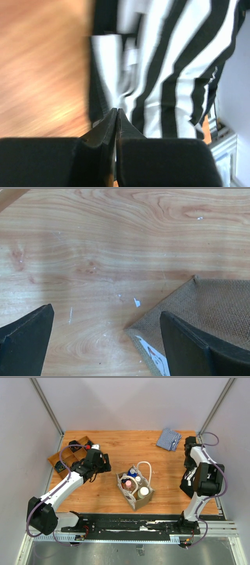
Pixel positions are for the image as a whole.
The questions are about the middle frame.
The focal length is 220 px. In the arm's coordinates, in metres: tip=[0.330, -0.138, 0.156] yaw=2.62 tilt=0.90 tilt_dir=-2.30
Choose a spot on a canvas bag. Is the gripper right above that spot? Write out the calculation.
Canvas bag: pixel (229, 312)
Going straight down, the gripper lands at: (80, 299)
Offset right in the image ≈ 0.148 m
Offset up in the image ≈ -0.006 m
Image right, in the arm's axes = (cos(yaw), sin(yaw)) = (cos(2.62), sin(2.62)) = (-0.867, 0.498)
Image up, in the arm's axes = (-sin(yaw), cos(yaw)) = (-0.498, -0.867)
Move = offset right × image right + offset up × image up = 0.148 × (-0.867, 0.498) + (-0.006) × (-0.498, -0.867) = (-0.125, 0.079) m
Goal = tip + move = (0.330, -0.138) + (-0.125, 0.079) = (0.205, -0.059) m
Distance to move = √((-0.125)² + 0.079²) = 0.148 m
Lined up (within 0.02 m)? 0.148 ≥ 0.02, so no
